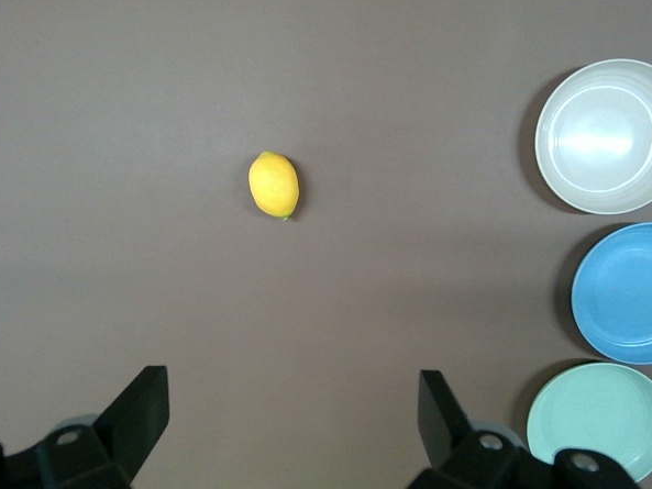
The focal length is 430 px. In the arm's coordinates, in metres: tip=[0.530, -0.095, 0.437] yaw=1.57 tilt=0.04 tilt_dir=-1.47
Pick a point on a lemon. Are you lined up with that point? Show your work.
Lemon: pixel (272, 173)
Going straight down, the gripper lands at: (326, 245)
Offset right in the image ≈ -0.067 m
Offset up in the image ≈ 0.101 m
Image right, in the arm's axes = (cos(yaw), sin(yaw)) = (cos(1.57), sin(1.57)) = (0.001, 1.000)
Image up, in the arm's axes = (-sin(yaw), cos(yaw)) = (-1.000, 0.001)
Move = offset right * image right + offset up * image up = -0.067 * (0.001, 1.000) + 0.101 * (-1.000, 0.001) = (-0.101, -0.067) m
Goal = tip + move = (0.530, -0.095) + (-0.101, -0.067) = (0.429, -0.162) m
Length of the move = sqrt((-0.101)^2 + (-0.067)^2) = 0.121 m
Lined up (within 0.02 m)? 0.121 >= 0.02, so no
